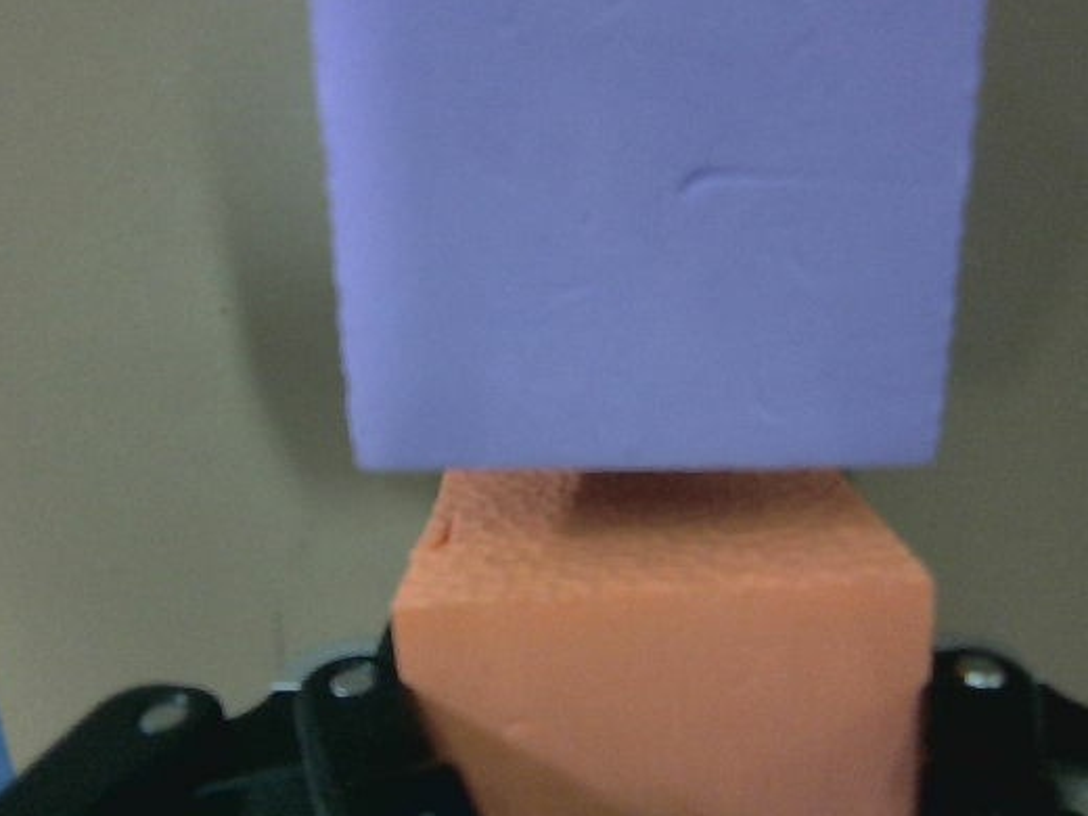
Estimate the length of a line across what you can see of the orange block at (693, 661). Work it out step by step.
Real span ≈ 5.6 cm
Endpoints: (400, 661), (930, 661)
Span in the image = 930 − 400 = 530 px
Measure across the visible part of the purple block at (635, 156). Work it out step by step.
Real span ≈ 6.0 cm
Endpoints: (329, 156), (969, 156)
Span in the image = 969 − 329 = 640 px
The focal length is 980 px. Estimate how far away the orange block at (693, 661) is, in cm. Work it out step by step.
Distance from the camera = focal length × real span / span in the image = 980 × 5.6 / 530 = 10.4 cm
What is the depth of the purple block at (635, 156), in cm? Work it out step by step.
Distance from the camera = focal length × real span / span in the image = 980 × 6.0 / 640 = 9.2 cm
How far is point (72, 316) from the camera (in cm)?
15.9
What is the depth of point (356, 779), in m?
0.09
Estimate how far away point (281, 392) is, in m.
0.16
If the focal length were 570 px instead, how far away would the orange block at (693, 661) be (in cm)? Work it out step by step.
Distance from the camera = focal length × real span / span in the image = 570 × 5.6 / 530 = 6.0 cm
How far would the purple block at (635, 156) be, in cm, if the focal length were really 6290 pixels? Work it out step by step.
Distance from the camera = focal length × real span / span in the image = 6290 × 6.0 / 640 = 59.0 cm
